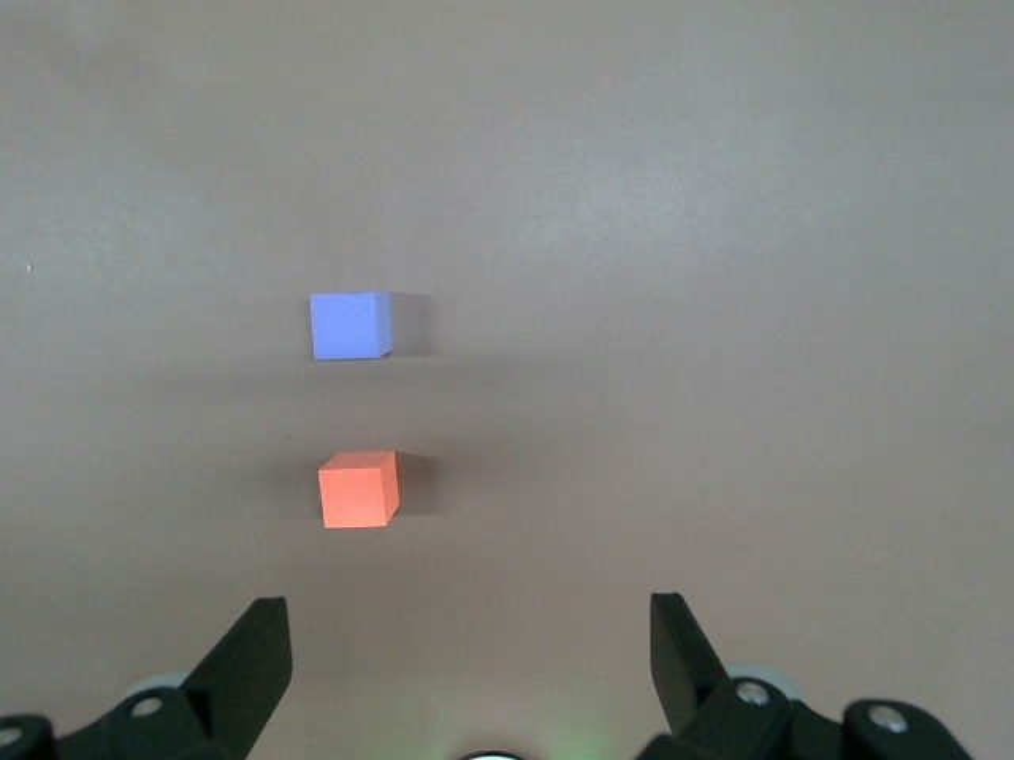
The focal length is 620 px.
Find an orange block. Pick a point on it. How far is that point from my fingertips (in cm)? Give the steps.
Where the fingertips would meet: at (470, 605), depth ≈ 16.4 cm
Orange block: at (360, 486), depth ≈ 59.6 cm
Ahead = object depth - fingertip depth = 59.6 - 16.4 = 43.2 cm
Right of the fingertips ≈ -13.6 cm
Down from the fingertips ≈ 4.2 cm
Total distance = √(ahead² + right² + down²) = √(43.2² + (-13.6)² + 4.2²) = 45.5 cm
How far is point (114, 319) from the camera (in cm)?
63.6
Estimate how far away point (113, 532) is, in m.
0.681
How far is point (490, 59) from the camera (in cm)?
57.5
